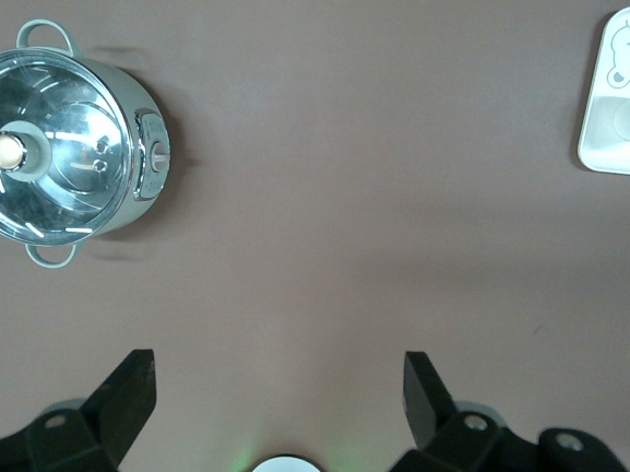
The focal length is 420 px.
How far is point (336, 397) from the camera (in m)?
0.697
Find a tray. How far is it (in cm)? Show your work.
Pixel: (617, 101)
Edge pixels: (614, 13), (614, 173)
Span in pixels = 173 - 13 = 160 px
Actual span: about 21.6 cm
Distance = focal length * actual span / span in pixels = 420 * 21.6 / 160 = 56.7 cm
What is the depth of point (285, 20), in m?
0.601
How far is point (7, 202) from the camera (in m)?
0.545
